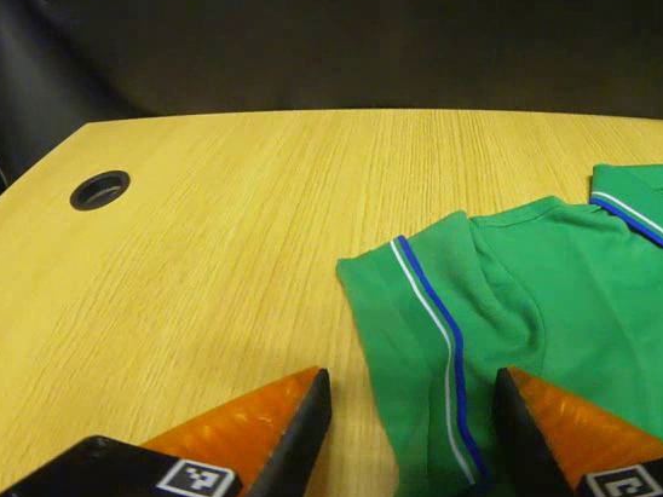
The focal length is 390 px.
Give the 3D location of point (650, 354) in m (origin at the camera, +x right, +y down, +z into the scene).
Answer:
(0.140, 0.065, 0.128)

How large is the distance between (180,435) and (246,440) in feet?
0.066

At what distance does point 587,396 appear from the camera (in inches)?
5.05

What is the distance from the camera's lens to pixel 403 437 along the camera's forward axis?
143mm

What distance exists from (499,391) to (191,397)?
13.8 centimetres

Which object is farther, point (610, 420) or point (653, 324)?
point (653, 324)

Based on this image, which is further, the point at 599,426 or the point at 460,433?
the point at 460,433

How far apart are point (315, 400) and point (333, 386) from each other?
37 millimetres

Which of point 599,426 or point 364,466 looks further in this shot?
point 364,466

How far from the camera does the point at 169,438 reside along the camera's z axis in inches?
3.81

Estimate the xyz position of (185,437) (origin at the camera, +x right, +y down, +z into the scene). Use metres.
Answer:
(-0.047, 0.065, 0.098)

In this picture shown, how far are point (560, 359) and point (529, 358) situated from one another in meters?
0.016

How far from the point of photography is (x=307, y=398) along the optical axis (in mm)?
130

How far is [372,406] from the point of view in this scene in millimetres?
155

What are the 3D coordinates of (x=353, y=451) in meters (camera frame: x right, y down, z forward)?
(0.004, 0.098, 0.143)

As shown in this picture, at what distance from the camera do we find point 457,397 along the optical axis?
14.6 centimetres

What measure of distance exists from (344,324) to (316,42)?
0.246 metres

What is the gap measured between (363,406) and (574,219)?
0.163 metres

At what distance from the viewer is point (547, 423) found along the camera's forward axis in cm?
9.5

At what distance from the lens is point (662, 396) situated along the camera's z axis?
4.48 inches

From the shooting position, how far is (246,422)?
0.365 ft
